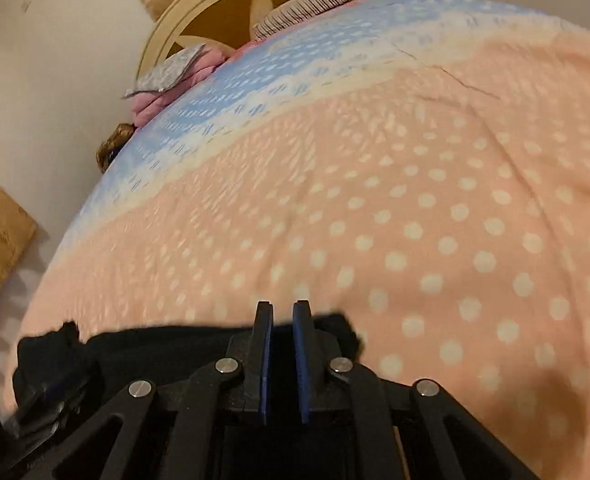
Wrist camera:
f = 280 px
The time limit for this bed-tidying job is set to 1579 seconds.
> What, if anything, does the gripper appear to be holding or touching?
A black cloth, apparently.
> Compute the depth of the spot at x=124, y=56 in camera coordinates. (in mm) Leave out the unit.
1339
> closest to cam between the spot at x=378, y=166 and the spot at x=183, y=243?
spot at x=378, y=166
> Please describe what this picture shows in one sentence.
A black two-fingered gripper is positioned beside a bed covered with a peach, white-dotted and blue sheet, with a dark cloth near its fingers and folded fabric and a curved wooden headboard in the background.
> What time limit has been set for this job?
The time limit is 1579 seconds.
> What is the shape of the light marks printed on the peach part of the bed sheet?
The marks are round dots.
